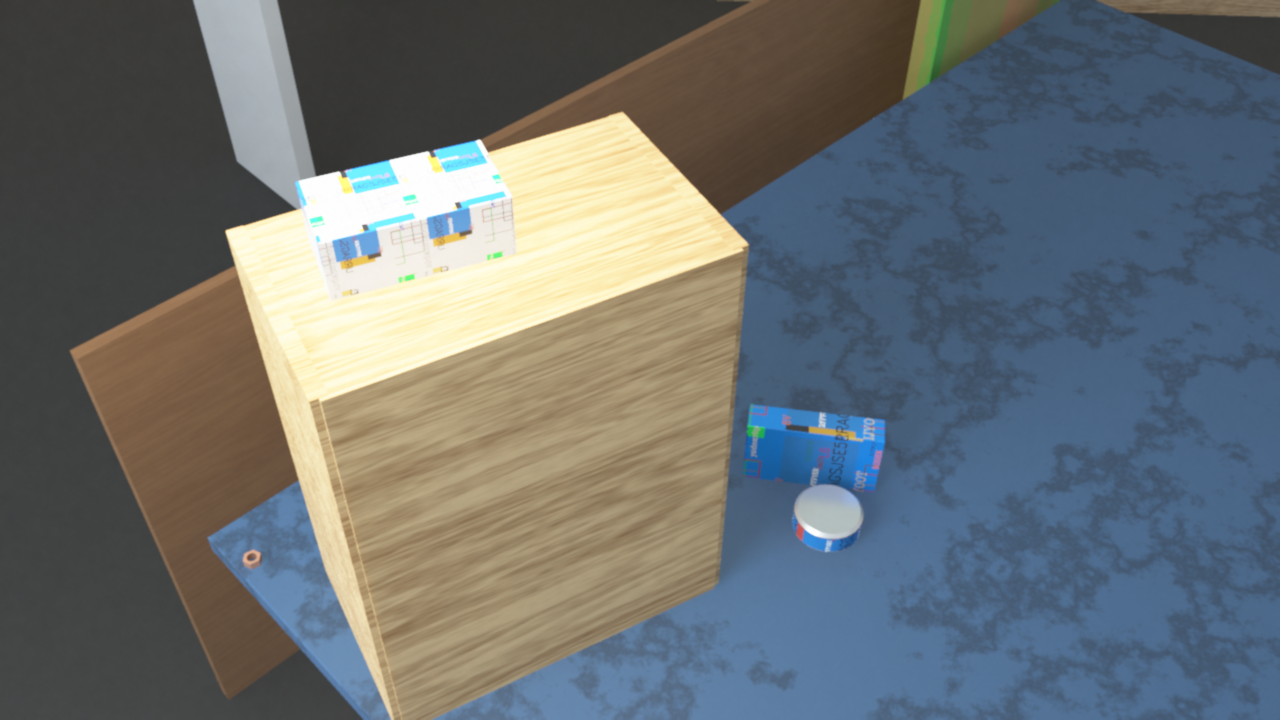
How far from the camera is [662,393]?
3.863 ft

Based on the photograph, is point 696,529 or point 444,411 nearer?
point 444,411

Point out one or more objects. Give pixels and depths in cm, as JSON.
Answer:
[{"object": "box", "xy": [407, 219], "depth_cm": 102.7}]

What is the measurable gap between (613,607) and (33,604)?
1352 millimetres

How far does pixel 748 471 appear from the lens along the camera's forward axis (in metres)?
1.58

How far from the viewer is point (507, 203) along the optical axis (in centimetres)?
105.4

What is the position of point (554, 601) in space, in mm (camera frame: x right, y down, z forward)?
(-92, 259, 1317)

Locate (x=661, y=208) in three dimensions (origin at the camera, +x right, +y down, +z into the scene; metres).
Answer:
(0.020, -0.141, 1.144)

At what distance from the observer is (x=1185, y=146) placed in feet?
6.98

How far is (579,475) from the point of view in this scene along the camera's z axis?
119.6 cm

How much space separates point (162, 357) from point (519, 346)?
0.76m

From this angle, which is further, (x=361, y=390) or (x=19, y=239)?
(x=19, y=239)

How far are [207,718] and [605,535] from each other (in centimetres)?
111.0

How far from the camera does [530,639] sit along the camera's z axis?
1.34m

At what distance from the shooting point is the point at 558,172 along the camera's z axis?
46.58 inches

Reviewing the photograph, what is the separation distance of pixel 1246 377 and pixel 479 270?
119.3 centimetres

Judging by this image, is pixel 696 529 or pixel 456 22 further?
pixel 456 22

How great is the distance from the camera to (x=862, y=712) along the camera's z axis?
1356 millimetres
